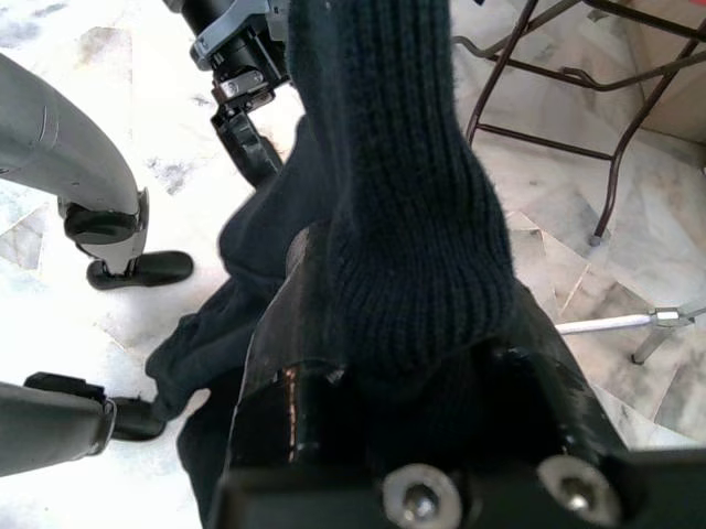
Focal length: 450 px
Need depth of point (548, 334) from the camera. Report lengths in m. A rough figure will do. 0.07
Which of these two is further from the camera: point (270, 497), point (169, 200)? point (169, 200)
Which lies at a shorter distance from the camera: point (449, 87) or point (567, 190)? point (449, 87)
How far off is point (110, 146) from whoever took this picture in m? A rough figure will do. 0.42
